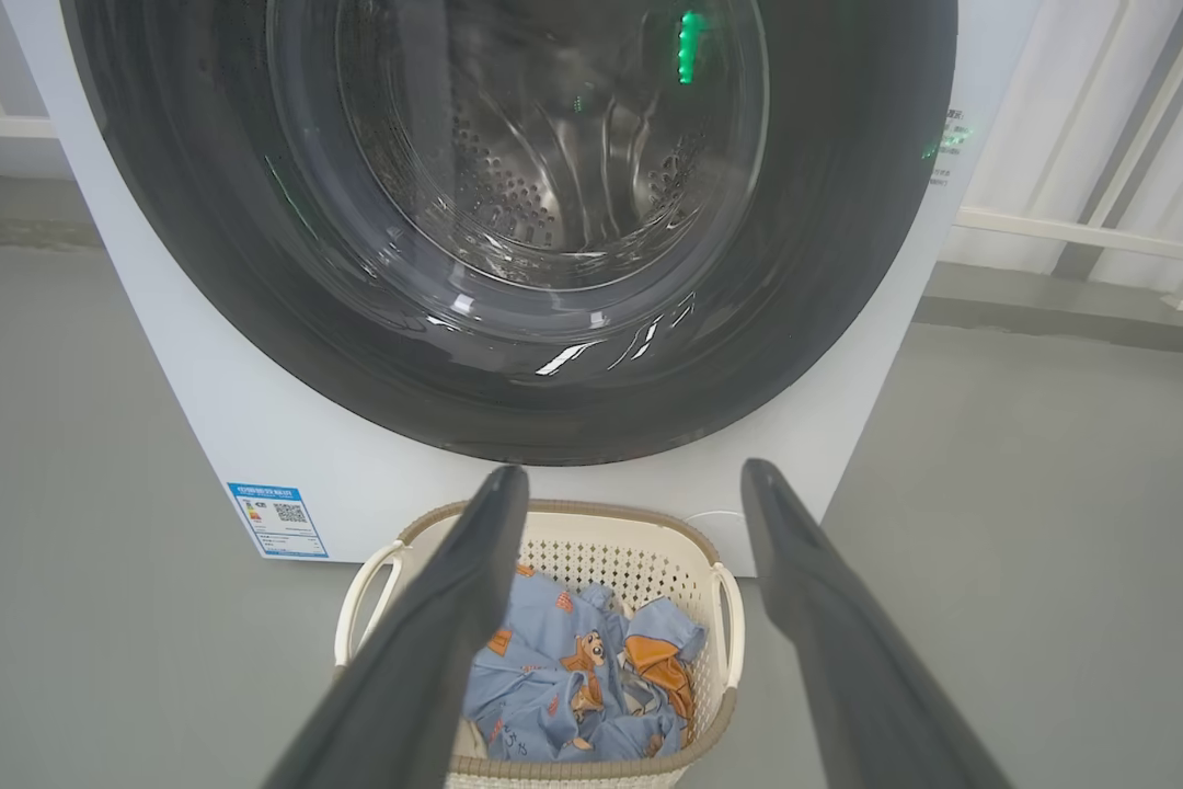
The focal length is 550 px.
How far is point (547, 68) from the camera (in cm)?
35.1
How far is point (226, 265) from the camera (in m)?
0.333
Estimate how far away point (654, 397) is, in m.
0.399
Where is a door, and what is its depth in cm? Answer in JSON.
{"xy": [824, 274], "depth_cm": 34.4}
